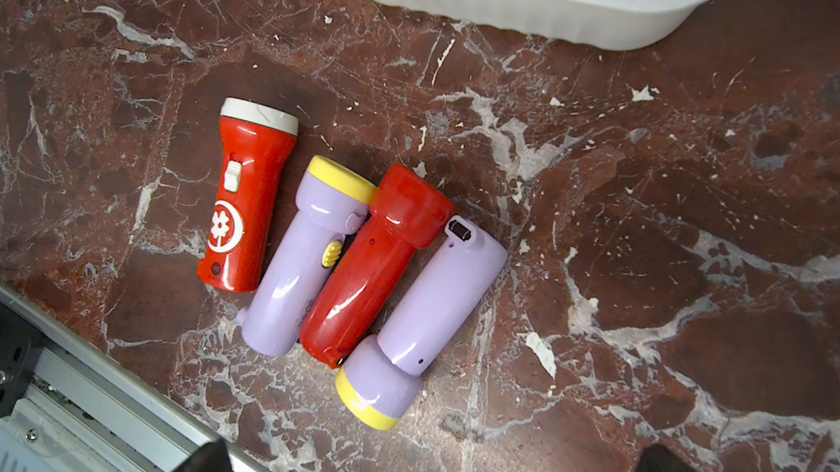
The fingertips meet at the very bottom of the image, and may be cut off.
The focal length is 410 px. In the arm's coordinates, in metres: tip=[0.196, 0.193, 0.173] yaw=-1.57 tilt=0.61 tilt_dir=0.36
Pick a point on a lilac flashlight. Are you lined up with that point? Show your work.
Lilac flashlight: pixel (379, 378)
Where the gripper would land if lowered vertically: (493, 342)
Gap right in the image ≈ -0.059 m
Gap up in the image ≈ -0.014 m
Image right, in the arm's axes = (cos(yaw), sin(yaw)) = (cos(-1.57), sin(-1.57)) = (0.001, -1.000)
Image up, in the arm's axes = (-sin(yaw), cos(yaw)) = (1.000, 0.001)
Move = gap right * image right + gap up * image up = -0.059 * (0.001, -1.000) + (-0.014) * (1.000, 0.001) = (-0.014, 0.059) m
Goal = tip + move = (0.196, 0.193) + (-0.014, 0.059) = (0.182, 0.252) m
Distance to move = sqrt((-0.014)^2 + 0.059^2) = 0.061 m
Lined up (within 0.02 m)? 0.061 >= 0.02, so no
